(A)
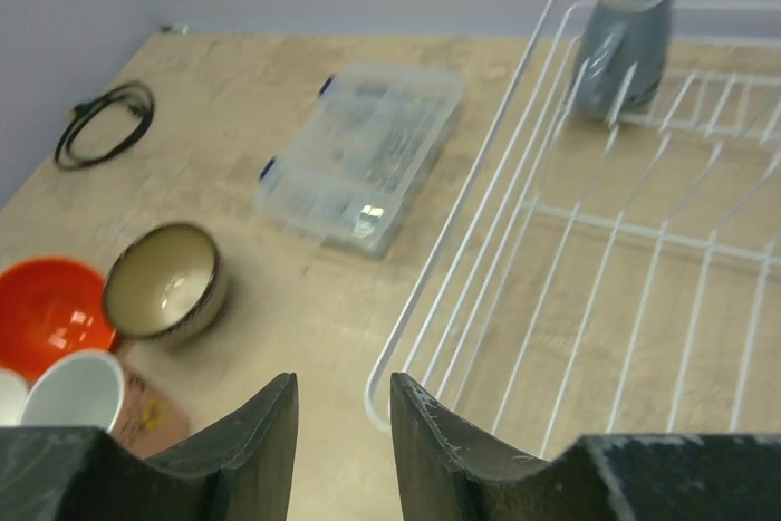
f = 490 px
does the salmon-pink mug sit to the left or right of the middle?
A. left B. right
A
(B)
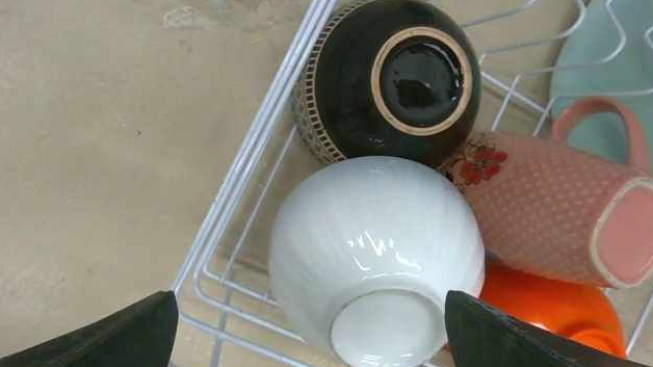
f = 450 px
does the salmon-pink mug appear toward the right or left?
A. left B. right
B
